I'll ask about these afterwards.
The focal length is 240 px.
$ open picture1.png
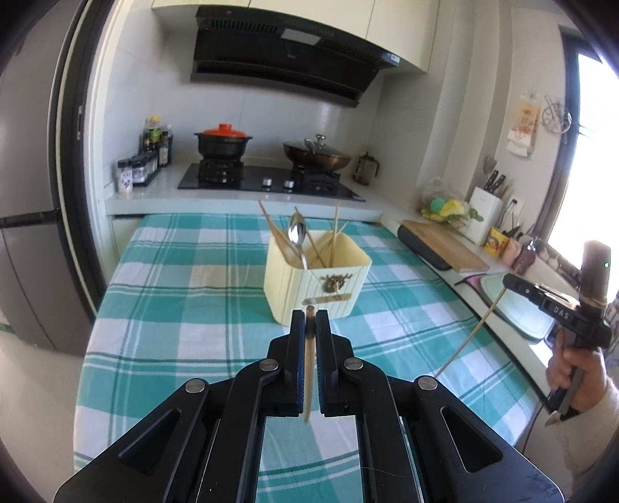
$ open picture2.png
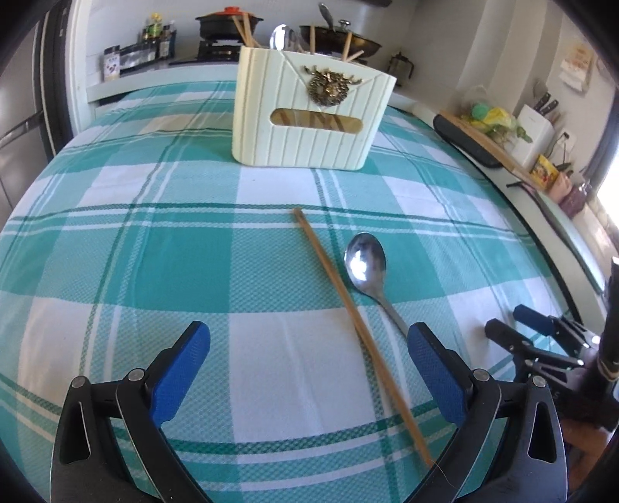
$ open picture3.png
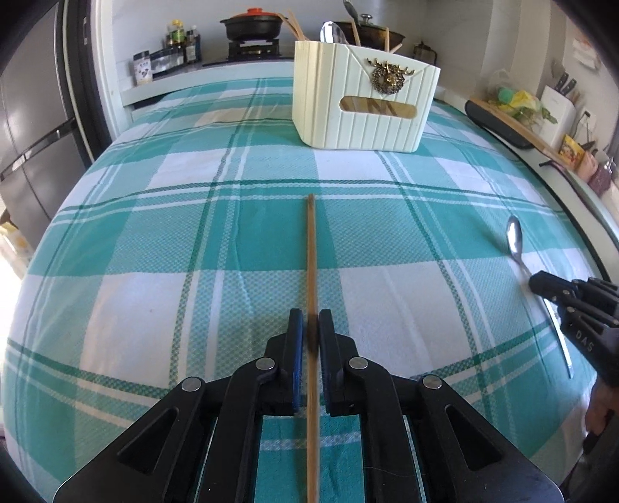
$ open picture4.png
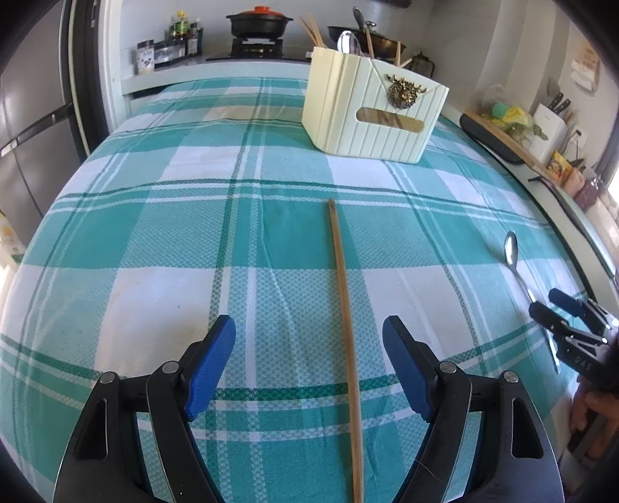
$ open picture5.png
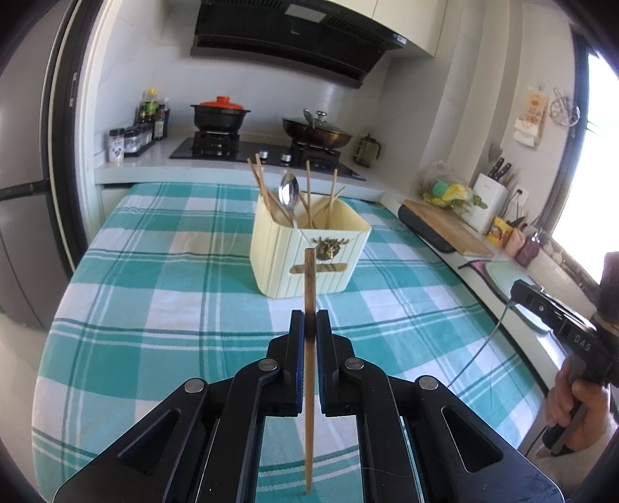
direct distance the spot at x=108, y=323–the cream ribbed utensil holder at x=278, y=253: 10 inches
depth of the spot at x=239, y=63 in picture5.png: 33 inches
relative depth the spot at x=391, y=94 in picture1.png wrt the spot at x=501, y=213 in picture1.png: 9 inches
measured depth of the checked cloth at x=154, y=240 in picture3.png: 6 inches
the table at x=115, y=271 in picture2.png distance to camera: 5 inches
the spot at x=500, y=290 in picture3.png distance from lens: 6 inches
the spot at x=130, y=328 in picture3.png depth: 4 inches
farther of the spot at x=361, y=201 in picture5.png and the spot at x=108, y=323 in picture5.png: the spot at x=361, y=201 in picture5.png
